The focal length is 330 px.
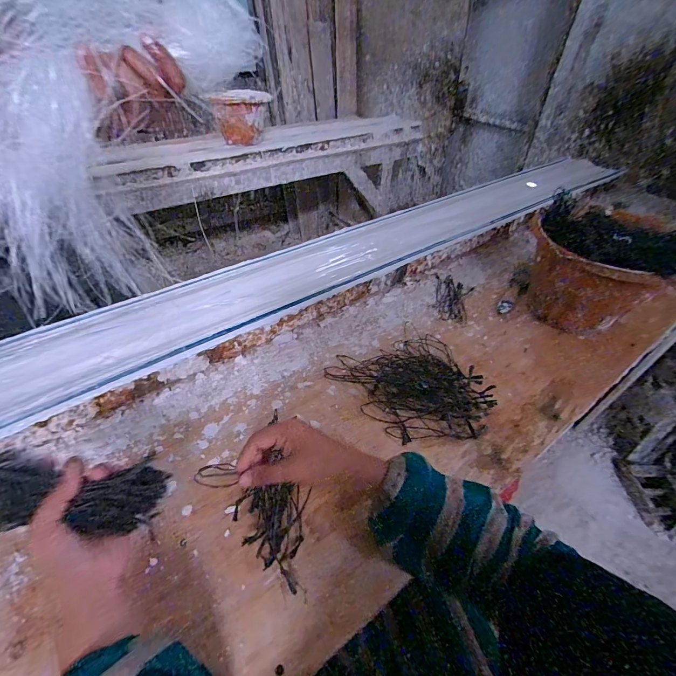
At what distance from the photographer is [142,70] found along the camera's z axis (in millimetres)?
340

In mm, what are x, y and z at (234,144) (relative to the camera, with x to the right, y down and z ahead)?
(-412, -773, 1335)

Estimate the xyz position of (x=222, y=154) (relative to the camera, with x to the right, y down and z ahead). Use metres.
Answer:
(-0.447, -0.709, 1.294)

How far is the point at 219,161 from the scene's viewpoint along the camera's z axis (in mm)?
1285

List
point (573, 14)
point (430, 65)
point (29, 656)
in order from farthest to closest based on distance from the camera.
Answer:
point (430, 65) > point (573, 14) > point (29, 656)

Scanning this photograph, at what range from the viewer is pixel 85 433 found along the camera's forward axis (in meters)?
0.47

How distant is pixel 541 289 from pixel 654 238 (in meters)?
0.17

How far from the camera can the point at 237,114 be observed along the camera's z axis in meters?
1.27

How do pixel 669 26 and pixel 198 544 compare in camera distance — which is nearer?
pixel 198 544

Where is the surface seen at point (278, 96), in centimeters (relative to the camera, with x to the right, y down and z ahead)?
(-36.5, -148.3, 205.4)

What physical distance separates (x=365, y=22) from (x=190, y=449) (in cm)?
260.6

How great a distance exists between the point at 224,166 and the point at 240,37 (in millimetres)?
1150

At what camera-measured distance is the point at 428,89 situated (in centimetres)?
188.3

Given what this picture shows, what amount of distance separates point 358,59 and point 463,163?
996 millimetres

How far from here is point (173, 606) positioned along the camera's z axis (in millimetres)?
329

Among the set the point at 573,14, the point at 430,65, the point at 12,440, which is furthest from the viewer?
the point at 430,65

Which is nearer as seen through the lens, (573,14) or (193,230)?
(573,14)

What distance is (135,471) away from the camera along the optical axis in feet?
1.05

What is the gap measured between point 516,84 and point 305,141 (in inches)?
39.47

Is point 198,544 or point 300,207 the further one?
point 300,207

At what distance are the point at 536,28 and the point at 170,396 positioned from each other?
1.92m

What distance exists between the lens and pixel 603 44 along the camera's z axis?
117.9 centimetres

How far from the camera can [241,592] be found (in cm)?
34.3
